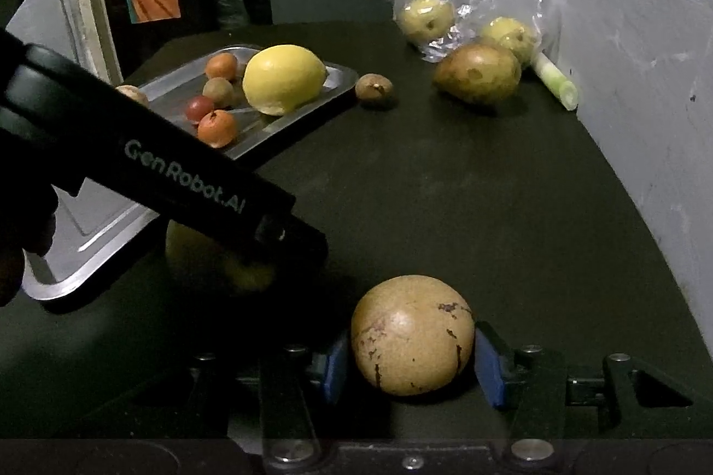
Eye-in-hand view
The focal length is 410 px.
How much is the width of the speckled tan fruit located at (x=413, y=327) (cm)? 4.1
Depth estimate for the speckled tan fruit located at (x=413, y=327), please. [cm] 12.6
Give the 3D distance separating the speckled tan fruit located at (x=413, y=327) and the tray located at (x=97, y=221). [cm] 23.4
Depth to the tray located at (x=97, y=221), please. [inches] 8.5
